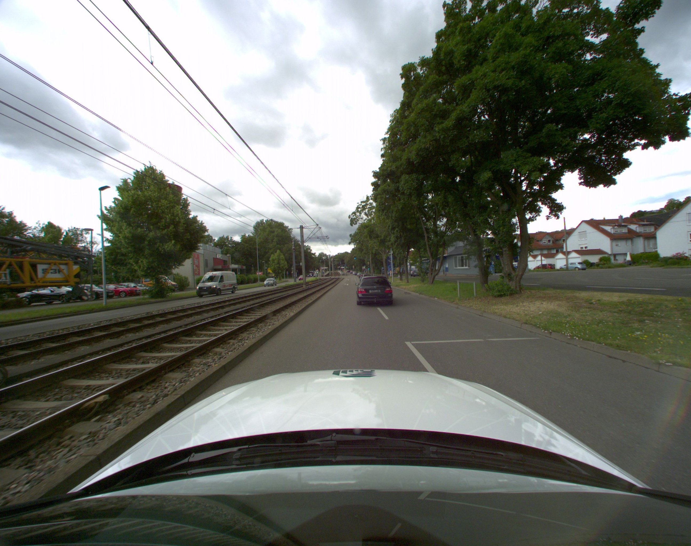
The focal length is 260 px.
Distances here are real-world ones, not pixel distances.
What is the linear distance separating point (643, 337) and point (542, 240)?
78940mm

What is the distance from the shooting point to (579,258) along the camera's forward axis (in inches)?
2022

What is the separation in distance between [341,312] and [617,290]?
415 inches

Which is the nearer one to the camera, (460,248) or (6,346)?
(6,346)

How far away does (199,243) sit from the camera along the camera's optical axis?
25.2 m

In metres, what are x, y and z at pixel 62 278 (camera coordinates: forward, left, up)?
(12.19, 13.57, -0.32)

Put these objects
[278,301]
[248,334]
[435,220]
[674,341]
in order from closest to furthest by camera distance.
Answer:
[674,341]
[248,334]
[278,301]
[435,220]

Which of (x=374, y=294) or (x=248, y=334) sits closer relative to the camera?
(x=248, y=334)

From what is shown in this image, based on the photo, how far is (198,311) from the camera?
12968 mm

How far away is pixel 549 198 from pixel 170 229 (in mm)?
26018

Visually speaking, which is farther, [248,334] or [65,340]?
[65,340]

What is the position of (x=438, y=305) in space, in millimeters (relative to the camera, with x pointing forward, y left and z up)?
(11720, -3985, -1536)

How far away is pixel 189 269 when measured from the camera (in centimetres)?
4612

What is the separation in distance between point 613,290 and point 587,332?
688cm

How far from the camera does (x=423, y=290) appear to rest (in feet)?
56.7

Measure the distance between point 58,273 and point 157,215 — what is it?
43.6 ft

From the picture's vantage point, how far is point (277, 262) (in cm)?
7874

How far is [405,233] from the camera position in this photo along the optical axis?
22.3 metres

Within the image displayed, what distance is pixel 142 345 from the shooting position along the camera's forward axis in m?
5.44

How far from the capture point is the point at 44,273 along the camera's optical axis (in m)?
12.2

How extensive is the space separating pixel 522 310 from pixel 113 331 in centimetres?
1303

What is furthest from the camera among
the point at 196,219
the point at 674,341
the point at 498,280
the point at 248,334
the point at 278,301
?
the point at 196,219

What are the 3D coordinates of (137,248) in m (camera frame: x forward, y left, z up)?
(21.07, 17.33, 1.87)
